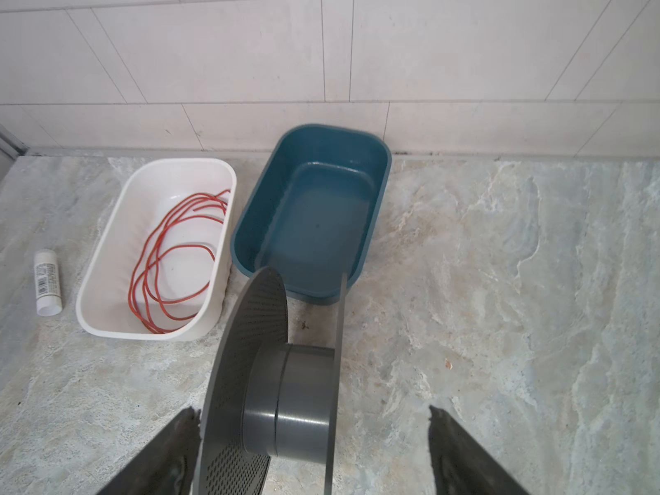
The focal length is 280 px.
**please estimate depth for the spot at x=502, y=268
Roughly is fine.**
38 cm

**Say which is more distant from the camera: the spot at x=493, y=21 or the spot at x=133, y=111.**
the spot at x=133, y=111

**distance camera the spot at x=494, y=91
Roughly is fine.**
42 cm

